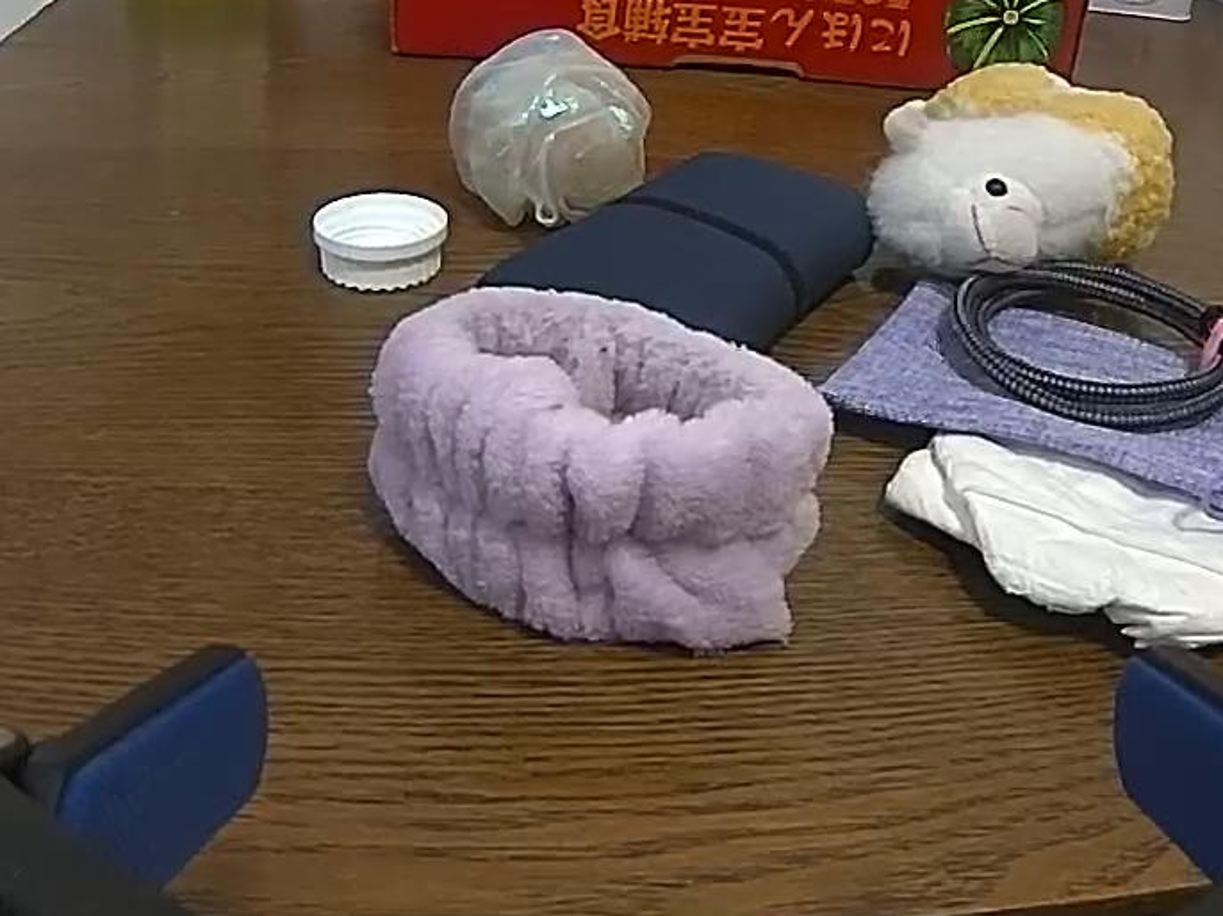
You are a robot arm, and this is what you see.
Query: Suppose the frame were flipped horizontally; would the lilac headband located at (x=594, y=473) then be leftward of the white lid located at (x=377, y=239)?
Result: Yes.
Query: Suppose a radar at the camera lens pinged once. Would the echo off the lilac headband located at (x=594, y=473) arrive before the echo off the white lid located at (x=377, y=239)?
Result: Yes.
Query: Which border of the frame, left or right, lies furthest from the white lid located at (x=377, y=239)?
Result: Right.
